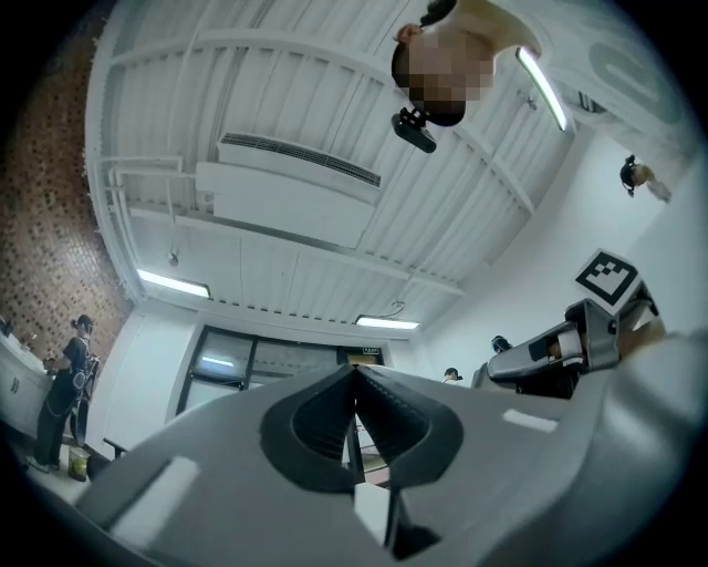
Tell me the distance from the viewpoint to the point at 249,316.
[A] 3.84 m [B] 1.65 m [C] 2.52 m
C
Depth estimate for the point at 294,266, please.
[A] 1.53 m [B] 1.09 m [C] 2.16 m [D] 0.78 m
C
How far does the camera sit from the point at 337,342?
[A] 3.23 m [B] 1.68 m
A
How far into the scene is the point at 201,302, counting from the camera?
[A] 0.89 m [B] 3.54 m [C] 1.41 m [D] 2.23 m
D
how far is the point at 314,222 from the point at 294,266 in real life
[A] 2.10 m [B] 0.58 m [C] 1.37 m [D] 0.89 m
D
I'd like the distance from the camera to the point at 314,222.
[A] 0.95 m [B] 1.45 m [C] 0.62 m [D] 2.22 m
B
What's the depth of the point at 242,240 in this frame?
[A] 0.47 m [B] 0.92 m [C] 3.45 m [D] 1.78 m
D
